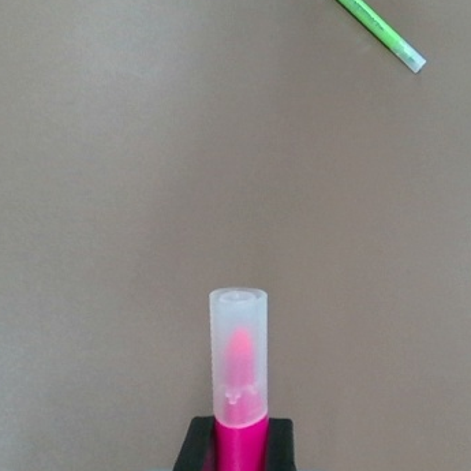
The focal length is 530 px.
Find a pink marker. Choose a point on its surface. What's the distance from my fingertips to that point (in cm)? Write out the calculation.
Where the fingertips would meet: at (239, 450), depth ≈ 16.4 cm
Pink marker: at (239, 384), depth ≈ 14.5 cm
Ahead = object depth - fingertip depth = 14.5 - 16.4 = -1.9 cm
Right of the fingertips ≈ 0.1 cm
Down from the fingertips ≈ -2.5 cm
Total distance = √(ahead² + right² + down²) = √((-1.9)² + 0.1² + (-2.5)²) = 3.1 cm
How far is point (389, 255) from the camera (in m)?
0.402
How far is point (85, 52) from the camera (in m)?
0.377
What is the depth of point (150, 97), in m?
0.381
